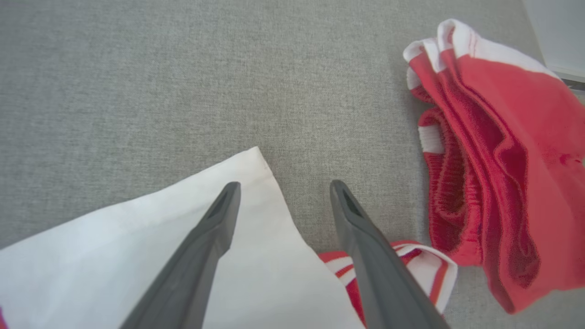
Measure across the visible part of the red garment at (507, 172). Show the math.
Actual size ~ 14.3 cm
Opposite edges: (488, 40), (527, 306)
Size in the image = sqrt((527 - 488)**2 + (306 - 40)**2) = 269 px
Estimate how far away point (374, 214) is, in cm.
13.2
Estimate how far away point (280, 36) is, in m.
0.143
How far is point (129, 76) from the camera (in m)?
0.122
